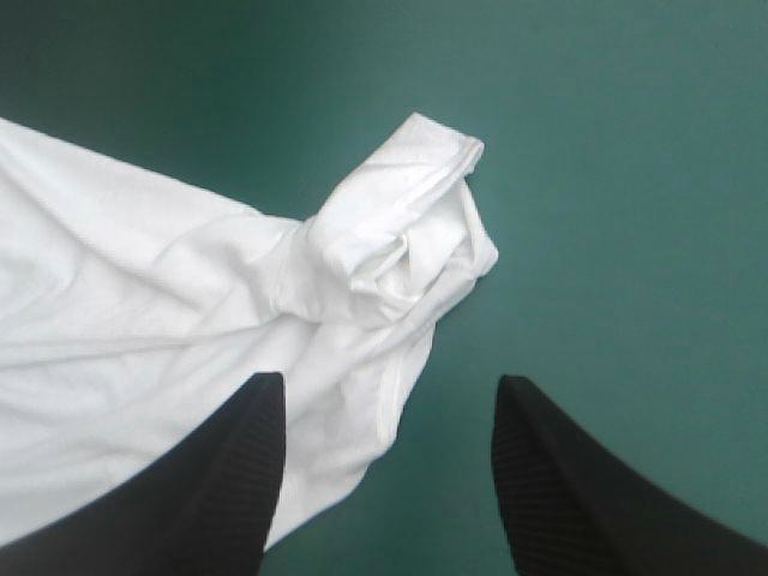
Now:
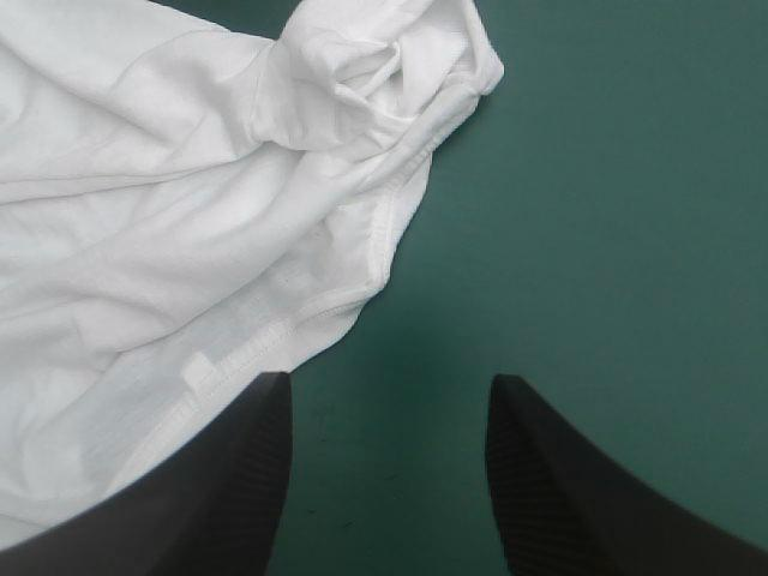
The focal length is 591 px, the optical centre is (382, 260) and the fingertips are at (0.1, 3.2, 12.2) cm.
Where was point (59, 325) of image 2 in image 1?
[94, 477]
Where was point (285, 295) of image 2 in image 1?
[299, 450]
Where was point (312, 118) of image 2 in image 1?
[329, 298]
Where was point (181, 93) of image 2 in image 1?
[214, 267]
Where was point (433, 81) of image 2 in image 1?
[436, 265]
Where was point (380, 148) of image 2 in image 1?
[389, 321]
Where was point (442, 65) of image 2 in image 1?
[444, 251]
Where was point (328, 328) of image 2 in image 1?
[338, 483]
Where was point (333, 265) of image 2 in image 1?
[344, 425]
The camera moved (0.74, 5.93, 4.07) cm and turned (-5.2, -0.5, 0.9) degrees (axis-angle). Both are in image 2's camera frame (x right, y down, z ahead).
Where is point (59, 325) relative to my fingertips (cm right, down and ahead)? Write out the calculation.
In image 1: (94, 477)
Lens distortion: small
Without the rotation = (94, 477) rotated by (5.2, 0.5, -0.9) degrees = (111, 421)
Parallax in y = 421 - 325 = 96 px
Pixels from centre = 421 - 260 = 161 px
Depth = (focal length * move down - pixels from centre * move ahead) / parallax = (591 * 5.93 - 161 * 4.07) / 96 = (3504.63 - 655.27) / 96 = 2849.36 / 96 = 29.7 cm
Right of the camera: about -16.1 cm
Down from the camera: about 3.2 cm
Offset = (right, down, depth) - fingertips = (-16.1, 3.2, 29.7) - (0.1, 3.2, 12.2) = (-16.2, 0.0, 17.5) cm
Between the fingers? no
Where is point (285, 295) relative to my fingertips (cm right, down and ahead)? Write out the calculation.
In image 1: (299, 450)
Lens distortion: small
Without the rotation = (299, 450) rotated by (5.2, 0.5, -0.9) degrees = (309, 393)
Parallax in y = 393 - 295 = 98 px
Pixels from centre = 393 - 260 = 133 px
Depth = (focal length * move down - pixels from centre * move ahead) / parallax = (591 * 5.93 - 133 * 4.07) / 98 = (3504.63 - 541.31) / 98 = 2963.32 / 98 = 30.2 cm
Right of the camera = (x - centre x) * depth / focal length = (285 - 382) * 30.2 / 591 = -5.0 cm
Down from the camera = (y - centre y) * depth / focal length = (295 - 260) * 30.2 / 591 = 1.8 cm
Offset = (right, down, depth) - fingertips = (-5.0, 1.8, 30.2) - (0.1, 3.2, 12.2) = (-5.1, -1.4, 18.0) cm
Between the fingers? no
